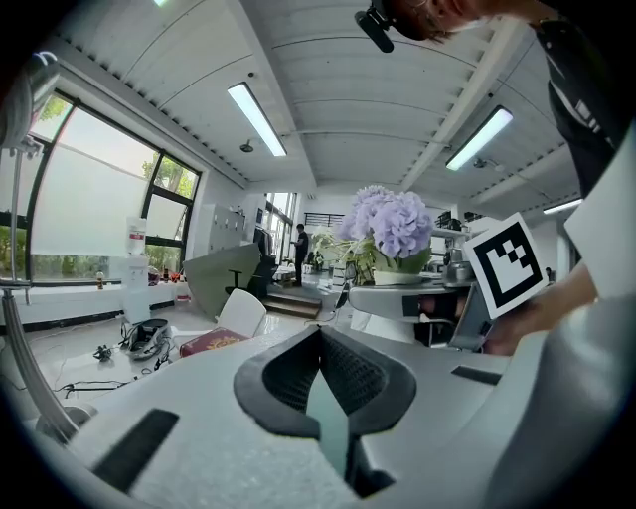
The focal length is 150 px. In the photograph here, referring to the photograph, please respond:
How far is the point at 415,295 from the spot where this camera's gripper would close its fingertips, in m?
0.082

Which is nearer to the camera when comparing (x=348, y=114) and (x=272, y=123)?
(x=348, y=114)

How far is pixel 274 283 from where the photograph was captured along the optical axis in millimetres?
3742

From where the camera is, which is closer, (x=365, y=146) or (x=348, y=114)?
(x=348, y=114)

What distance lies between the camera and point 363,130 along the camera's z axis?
156.3 cm

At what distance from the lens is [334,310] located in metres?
2.863

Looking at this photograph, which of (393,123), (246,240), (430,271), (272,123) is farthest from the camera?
(246,240)

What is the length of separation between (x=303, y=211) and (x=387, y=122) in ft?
17.646

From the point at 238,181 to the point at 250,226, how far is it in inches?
47.31

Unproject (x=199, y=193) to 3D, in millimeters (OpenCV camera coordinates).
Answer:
(-2253, -1134, 2299)

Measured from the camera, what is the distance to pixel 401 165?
7.340 ft

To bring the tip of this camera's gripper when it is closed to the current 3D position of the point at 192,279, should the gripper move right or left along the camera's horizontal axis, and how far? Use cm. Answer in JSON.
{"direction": "left", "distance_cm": 168.5}

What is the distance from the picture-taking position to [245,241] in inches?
141.50

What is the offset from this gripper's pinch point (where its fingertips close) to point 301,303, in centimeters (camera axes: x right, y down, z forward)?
(-32.9, 93.1, 270.5)

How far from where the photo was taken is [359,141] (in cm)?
187.8

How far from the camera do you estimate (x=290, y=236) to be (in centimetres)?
655.9

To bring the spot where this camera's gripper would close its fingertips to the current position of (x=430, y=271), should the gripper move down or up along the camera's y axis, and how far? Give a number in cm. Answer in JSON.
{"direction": "down", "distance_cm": 30.0}

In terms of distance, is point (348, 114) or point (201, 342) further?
point (348, 114)

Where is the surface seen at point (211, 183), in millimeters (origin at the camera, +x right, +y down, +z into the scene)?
(-2089, -1363, 2416)

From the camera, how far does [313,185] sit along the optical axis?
3.138m

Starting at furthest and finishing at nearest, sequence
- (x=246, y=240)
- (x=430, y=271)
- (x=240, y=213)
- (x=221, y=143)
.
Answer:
1. (x=246, y=240)
2. (x=240, y=213)
3. (x=430, y=271)
4. (x=221, y=143)

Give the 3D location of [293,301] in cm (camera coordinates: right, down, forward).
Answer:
(-48.0, 95.5, 283.8)

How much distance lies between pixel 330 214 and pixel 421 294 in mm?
6430

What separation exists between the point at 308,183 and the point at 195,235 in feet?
8.268

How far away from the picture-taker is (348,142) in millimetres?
1938

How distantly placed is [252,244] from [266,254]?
0.856 meters

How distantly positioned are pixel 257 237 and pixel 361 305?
404.4 centimetres
